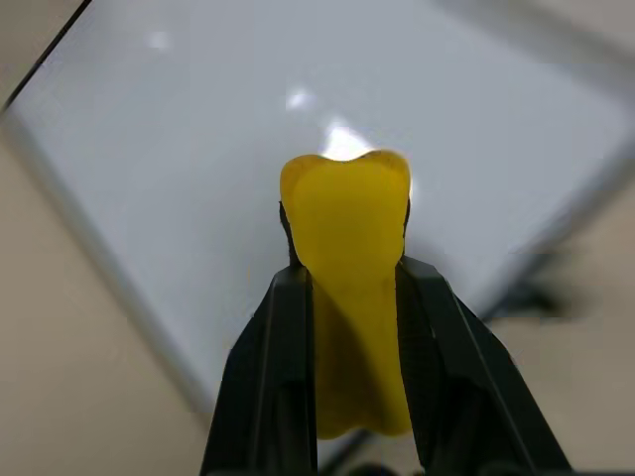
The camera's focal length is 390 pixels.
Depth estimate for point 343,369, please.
about 9 centimeters
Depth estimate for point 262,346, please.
about 7 centimeters
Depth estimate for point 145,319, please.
about 19 centimeters
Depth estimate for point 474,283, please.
about 14 centimeters
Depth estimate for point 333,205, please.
about 9 centimeters
